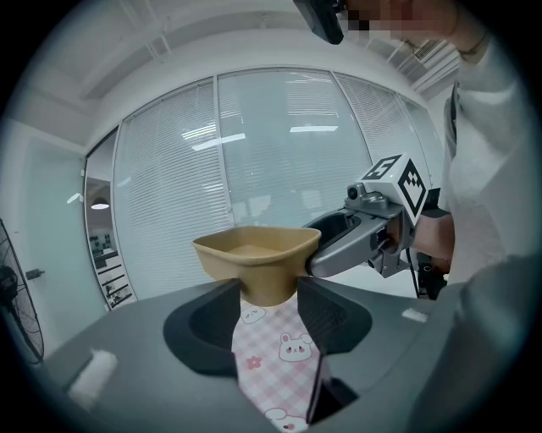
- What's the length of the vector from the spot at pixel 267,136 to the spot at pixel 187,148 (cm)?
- Around 55.5 centimetres, point to point.
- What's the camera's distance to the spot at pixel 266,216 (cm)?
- The depth is 77.5 centimetres.
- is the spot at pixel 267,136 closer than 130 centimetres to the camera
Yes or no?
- Yes
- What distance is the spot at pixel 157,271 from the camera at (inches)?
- Maybe 28.8 inches.
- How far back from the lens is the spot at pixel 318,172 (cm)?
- 79.1 centimetres.
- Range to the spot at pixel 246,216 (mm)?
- Depth: 766 millimetres.
